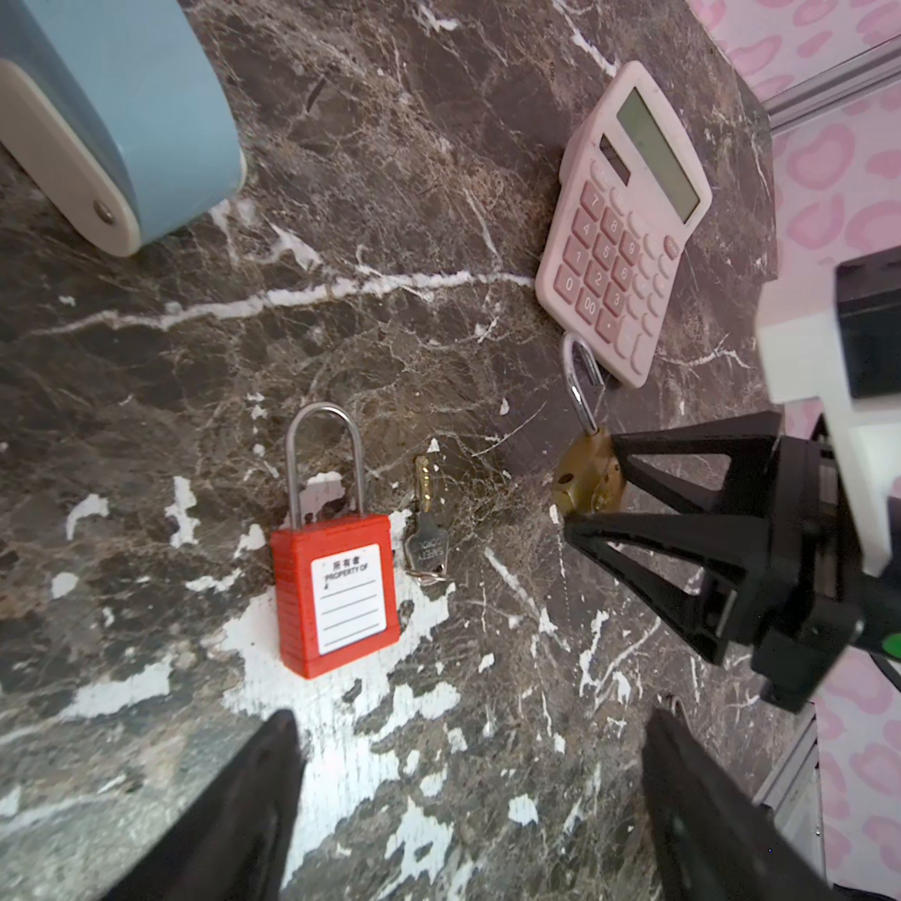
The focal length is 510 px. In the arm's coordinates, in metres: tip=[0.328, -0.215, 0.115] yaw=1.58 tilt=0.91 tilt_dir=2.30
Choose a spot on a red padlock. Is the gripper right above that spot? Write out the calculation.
Red padlock: pixel (335, 592)
Going straight down, the gripper lands at: (240, 633)
Error right in the picture ~ 0.024 m
Error up in the picture ~ 0.012 m
Picture right, in the arm's axes = (cos(yaw), sin(yaw)) = (cos(1.58), sin(1.58)) = (-0.009, 1.000)
Picture up, in the arm's axes = (-sin(yaw), cos(yaw)) = (-1.000, -0.009)
Move = error right * picture right + error up * picture up = 0.024 * (-0.009, 1.000) + 0.012 * (-1.000, -0.009) = (-0.012, 0.024) m
New position = tip + move = (0.328, -0.215) + (-0.012, 0.024) = (0.316, -0.191) m
Distance to move = sqrt((-0.012)**2 + 0.024**2) = 0.027 m
Lined up (within 0.02 m)? 0.027 >= 0.02, so no
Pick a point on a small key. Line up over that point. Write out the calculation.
Small key: pixel (427, 515)
Going straight down, the gripper lands at: (240, 633)
Error right in the picture ~ 0.078 m
Error up in the picture ~ 0.034 m
Picture right, in the arm's axes = (cos(yaw), sin(yaw)) = (cos(1.58), sin(1.58)) = (-0.009, 1.000)
Picture up, in the arm's axes = (-sin(yaw), cos(yaw)) = (-1.000, -0.009)
Move = error right * picture right + error up * picture up = 0.078 * (-0.009, 1.000) + 0.034 * (-1.000, -0.009) = (-0.035, 0.078) m
New position = tip + move = (0.328, -0.215) + (-0.035, 0.078) = (0.293, -0.137) m
Distance to move = sqrt((-0.035)**2 + 0.078**2) = 0.085 m
Lined up before the move (within 0.02 m)? 0.085 >= 0.02, so no
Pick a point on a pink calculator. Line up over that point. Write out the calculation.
Pink calculator: pixel (624, 227)
Going straight down, the gripper lands at: (240, 633)
Error right in the picture ~ 0.215 m
Error up in the picture ~ 0.198 m
Picture right, in the arm's axes = (cos(yaw), sin(yaw)) = (cos(1.58), sin(1.58)) = (-0.009, 1.000)
Picture up, in the arm's axes = (-sin(yaw), cos(yaw)) = (-1.000, -0.009)
Move = error right * picture right + error up * picture up = 0.215 * (-0.009, 1.000) + 0.198 * (-1.000, -0.009) = (-0.200, 0.213) m
New position = tip + move = (0.328, -0.215) + (-0.200, 0.213) = (0.128, -0.002) m
Distance to move = sqrt((-0.200)**2 + 0.213**2) = 0.292 m
Lined up before the move (within 0.02 m)? 0.292 >= 0.02, so no
